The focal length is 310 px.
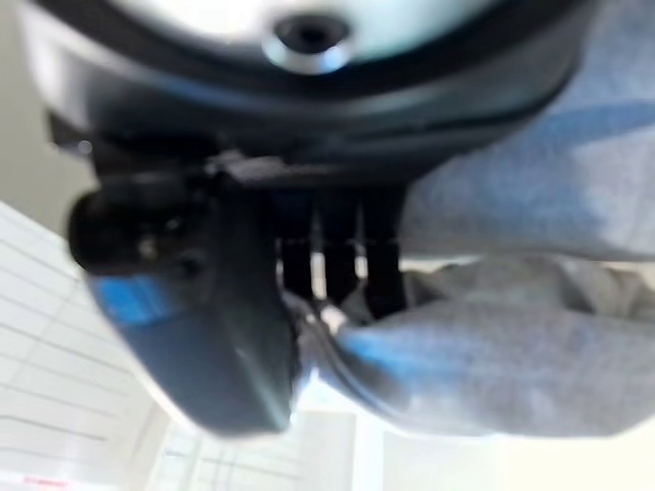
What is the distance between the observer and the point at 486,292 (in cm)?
9.5

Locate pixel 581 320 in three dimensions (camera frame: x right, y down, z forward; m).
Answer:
(0.072, 0.018, 0.087)

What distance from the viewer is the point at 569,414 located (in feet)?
0.288

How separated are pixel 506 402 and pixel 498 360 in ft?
0.045

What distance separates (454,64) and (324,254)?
0.234 ft

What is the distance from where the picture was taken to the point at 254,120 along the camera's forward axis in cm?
5.2

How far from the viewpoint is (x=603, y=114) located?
82 mm

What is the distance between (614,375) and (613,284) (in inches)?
1.08

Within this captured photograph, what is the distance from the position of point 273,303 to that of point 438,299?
0.052 metres

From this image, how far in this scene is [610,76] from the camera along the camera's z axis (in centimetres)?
7.7

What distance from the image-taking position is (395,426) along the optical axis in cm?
9.4

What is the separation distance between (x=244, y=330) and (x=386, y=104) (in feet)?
0.168

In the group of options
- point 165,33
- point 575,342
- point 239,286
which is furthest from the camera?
point 575,342

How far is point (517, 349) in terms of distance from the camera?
90mm

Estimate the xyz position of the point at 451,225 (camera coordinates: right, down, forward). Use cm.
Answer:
(4.2, -1.0, 10.3)

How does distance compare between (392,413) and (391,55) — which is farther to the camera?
(392,413)

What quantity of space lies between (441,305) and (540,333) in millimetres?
28

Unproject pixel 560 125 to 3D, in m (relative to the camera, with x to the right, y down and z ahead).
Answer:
(0.064, -0.036, 0.084)

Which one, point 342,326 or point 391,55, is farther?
point 342,326

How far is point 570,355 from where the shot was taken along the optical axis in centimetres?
8.8

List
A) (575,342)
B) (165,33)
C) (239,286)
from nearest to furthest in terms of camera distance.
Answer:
(165,33) < (239,286) < (575,342)

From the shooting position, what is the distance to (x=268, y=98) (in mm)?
49
